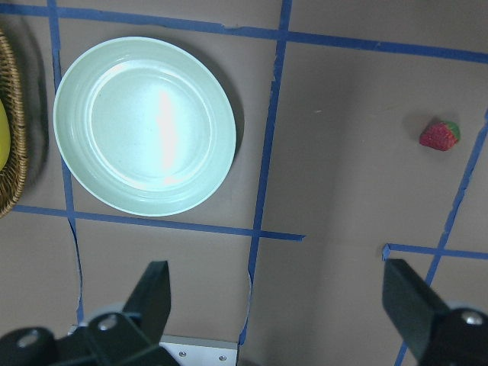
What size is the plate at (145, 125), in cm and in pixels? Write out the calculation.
Real size: about 19.4 cm
Edge pixels: (54, 126), (235, 126)
Size in the image = 235 - 54 = 181 px
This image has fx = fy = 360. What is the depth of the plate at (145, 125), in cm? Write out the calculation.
Distance from the camera = focal length * real size / size in the image = 360 * 19.4 / 181 = 38.6 cm
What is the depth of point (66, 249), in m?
0.47
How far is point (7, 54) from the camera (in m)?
0.34
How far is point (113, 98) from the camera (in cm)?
38.6
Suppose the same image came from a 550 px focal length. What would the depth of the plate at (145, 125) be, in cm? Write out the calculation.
Distance from the camera = focal length * real size / size in the image = 550 * 19.4 / 181 = 59.0 cm
